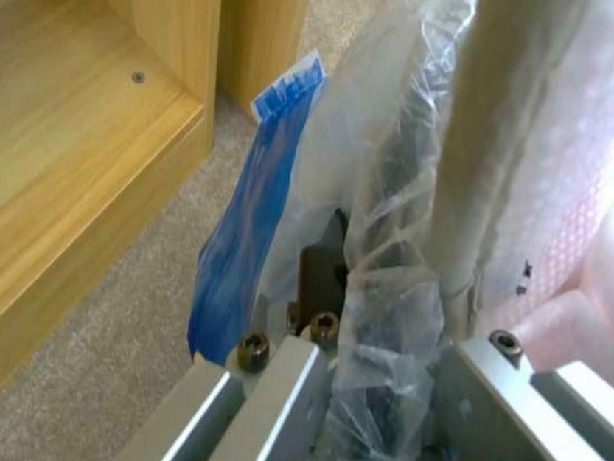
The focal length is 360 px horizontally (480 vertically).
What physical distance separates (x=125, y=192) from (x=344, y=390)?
1.141 ft

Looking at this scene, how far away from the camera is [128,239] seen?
1.394 ft

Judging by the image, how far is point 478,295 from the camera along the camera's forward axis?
0.103m

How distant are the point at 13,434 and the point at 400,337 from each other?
0.413m

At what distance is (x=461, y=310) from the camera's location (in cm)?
10.3

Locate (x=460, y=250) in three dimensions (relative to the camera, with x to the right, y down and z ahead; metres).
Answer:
(0.042, 0.004, 0.096)

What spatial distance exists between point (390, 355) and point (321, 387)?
21 millimetres

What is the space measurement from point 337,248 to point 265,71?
404 millimetres

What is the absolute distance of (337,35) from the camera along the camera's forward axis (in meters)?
0.720

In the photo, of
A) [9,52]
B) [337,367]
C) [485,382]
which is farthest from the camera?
[9,52]

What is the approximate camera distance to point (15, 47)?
0.392m

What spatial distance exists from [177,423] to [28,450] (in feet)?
1.263

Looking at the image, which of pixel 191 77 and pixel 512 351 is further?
pixel 191 77

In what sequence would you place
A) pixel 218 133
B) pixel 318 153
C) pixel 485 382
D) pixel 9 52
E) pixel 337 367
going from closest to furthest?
pixel 485 382
pixel 337 367
pixel 318 153
pixel 9 52
pixel 218 133

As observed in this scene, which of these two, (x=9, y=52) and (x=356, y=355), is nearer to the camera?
(x=356, y=355)

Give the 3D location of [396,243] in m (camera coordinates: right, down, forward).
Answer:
(0.027, 0.003, 0.108)

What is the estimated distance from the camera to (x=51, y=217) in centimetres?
33.9

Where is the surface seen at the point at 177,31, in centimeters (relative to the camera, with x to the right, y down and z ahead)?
(-14.4, -16.6, 40.4)

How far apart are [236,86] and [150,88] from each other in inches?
5.72

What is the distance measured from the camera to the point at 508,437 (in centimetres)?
6.9

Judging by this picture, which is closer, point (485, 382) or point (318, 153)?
point (485, 382)

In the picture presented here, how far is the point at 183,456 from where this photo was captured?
2.73 inches

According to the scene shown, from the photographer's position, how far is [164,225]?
18.04 inches
